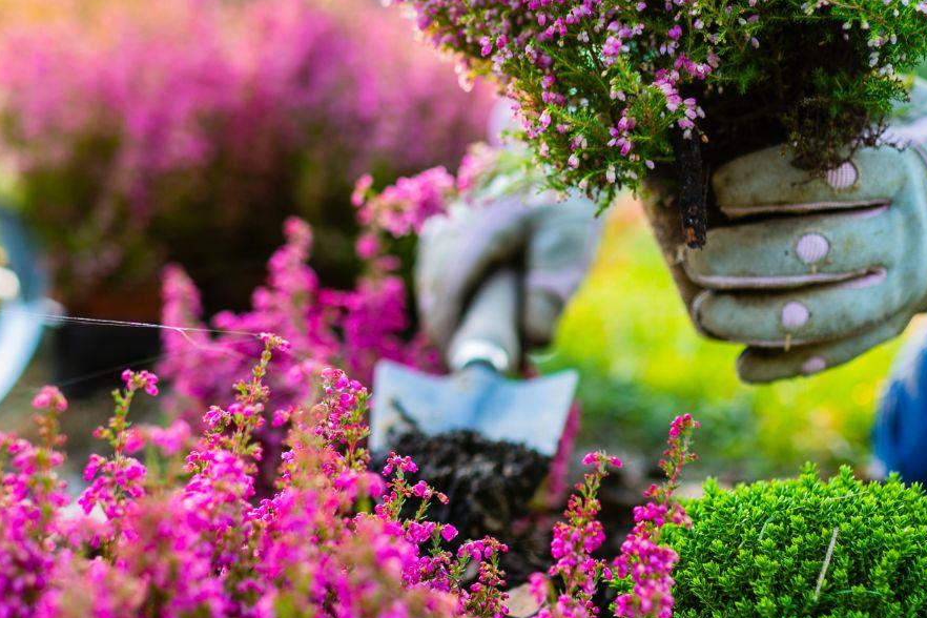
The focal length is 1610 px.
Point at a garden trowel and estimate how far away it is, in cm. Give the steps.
Pixel: (475, 383)
Opposite edges: (370, 413), (574, 372)
Size in pixels = √((574 - 370)² + (413 - 372)²) = 208 px
True size ≈ 9.7 cm
Distance from the camera = focal length × true size / size in pixels = 1610 × 9.7 / 208 = 75.1 cm
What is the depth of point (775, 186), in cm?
57.8
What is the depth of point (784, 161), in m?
0.575
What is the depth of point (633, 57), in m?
0.532
